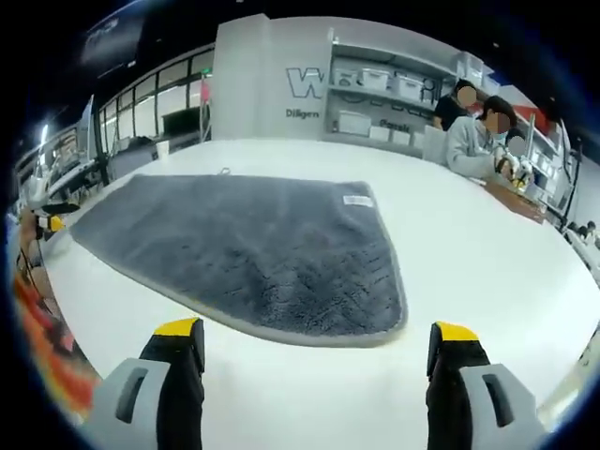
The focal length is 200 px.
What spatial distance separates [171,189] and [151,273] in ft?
0.932

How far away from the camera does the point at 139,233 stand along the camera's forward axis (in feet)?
0.738

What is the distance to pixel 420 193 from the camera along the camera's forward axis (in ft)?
1.442

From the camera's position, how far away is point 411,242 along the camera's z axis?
25.6cm

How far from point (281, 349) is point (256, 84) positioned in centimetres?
301.2

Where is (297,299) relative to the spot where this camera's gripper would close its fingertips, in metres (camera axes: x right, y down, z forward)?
(-0.023, 0.003, 0.041)

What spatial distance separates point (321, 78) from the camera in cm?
207.5

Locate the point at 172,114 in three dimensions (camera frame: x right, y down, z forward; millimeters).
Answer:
(-2571, -2205, 2518)

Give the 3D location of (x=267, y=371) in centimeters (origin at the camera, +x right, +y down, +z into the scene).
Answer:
(-3.0, 9.7, 11.3)

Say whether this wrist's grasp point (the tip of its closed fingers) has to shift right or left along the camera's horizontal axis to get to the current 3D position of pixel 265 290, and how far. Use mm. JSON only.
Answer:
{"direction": "left", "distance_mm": 52}

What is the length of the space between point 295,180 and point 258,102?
260.9 centimetres

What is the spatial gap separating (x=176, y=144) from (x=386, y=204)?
9.250 feet

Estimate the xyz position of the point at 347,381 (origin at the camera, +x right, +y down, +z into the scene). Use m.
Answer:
(0.026, 0.103, 0.109)

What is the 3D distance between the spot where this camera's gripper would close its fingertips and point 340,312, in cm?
3.7

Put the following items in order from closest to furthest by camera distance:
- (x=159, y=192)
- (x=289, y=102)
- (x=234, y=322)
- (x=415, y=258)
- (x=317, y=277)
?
(x=234, y=322) < (x=317, y=277) < (x=415, y=258) < (x=159, y=192) < (x=289, y=102)

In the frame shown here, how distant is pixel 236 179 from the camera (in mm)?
414

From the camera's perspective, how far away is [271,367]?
116mm

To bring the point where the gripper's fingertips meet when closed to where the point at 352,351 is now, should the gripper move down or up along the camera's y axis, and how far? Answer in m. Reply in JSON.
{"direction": "down", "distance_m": 0.035}

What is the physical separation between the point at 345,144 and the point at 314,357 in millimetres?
1040

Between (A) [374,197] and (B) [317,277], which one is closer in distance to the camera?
(B) [317,277]

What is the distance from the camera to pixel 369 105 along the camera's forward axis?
7.183ft

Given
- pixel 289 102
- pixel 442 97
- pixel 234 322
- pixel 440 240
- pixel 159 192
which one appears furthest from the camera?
pixel 289 102

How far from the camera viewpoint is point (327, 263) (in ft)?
0.680

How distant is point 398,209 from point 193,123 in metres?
3.371

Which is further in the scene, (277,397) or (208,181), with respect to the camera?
(208,181)

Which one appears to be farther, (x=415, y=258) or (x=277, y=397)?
(x=415, y=258)

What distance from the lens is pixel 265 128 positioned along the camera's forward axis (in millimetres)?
2494
